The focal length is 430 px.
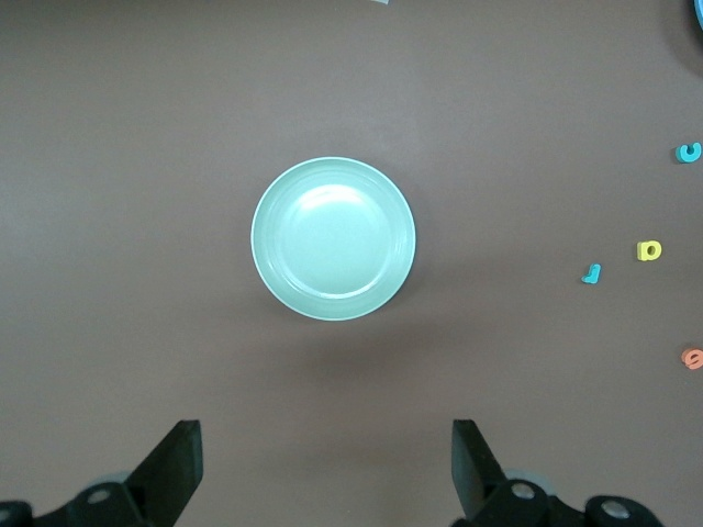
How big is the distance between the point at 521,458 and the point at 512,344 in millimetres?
164

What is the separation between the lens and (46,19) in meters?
0.501

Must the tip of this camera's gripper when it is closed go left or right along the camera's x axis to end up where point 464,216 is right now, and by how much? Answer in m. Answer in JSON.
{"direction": "right", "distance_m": 0.146}

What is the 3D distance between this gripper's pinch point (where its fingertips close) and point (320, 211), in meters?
0.382

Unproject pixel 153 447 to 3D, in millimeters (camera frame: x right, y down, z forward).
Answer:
(-279, 248, 583)

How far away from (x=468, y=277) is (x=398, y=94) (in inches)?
9.41

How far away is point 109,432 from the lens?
0.581m

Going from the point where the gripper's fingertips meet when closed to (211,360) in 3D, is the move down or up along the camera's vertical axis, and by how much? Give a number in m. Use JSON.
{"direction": "down", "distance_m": 0.060}

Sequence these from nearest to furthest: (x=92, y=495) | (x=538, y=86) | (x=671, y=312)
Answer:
(x=92, y=495), (x=538, y=86), (x=671, y=312)

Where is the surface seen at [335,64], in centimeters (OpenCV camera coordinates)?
(-2.3, -24.2, 50.3)

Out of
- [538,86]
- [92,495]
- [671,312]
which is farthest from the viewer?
[671,312]

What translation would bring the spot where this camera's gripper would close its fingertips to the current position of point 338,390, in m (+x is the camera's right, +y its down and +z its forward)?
(-0.011, 0.100, 0.401)

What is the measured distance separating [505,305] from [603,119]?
25.3 cm

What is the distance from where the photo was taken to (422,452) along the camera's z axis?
0.577 metres

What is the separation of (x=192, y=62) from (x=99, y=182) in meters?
0.190

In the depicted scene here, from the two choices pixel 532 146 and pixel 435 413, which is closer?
pixel 532 146

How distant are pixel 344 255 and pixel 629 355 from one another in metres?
0.395

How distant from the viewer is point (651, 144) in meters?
0.510

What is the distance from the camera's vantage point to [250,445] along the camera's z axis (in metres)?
0.580

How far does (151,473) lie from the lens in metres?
0.114

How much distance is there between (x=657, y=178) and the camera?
20.31 inches

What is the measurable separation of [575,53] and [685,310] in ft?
1.154

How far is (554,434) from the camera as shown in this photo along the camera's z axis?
570 mm

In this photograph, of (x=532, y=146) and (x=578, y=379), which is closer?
(x=532, y=146)

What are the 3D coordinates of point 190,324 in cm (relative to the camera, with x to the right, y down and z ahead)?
(-21.5, 7.3, 55.5)

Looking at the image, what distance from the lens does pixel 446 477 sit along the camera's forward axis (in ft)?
1.907

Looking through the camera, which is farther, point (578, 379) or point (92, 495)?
point (578, 379)
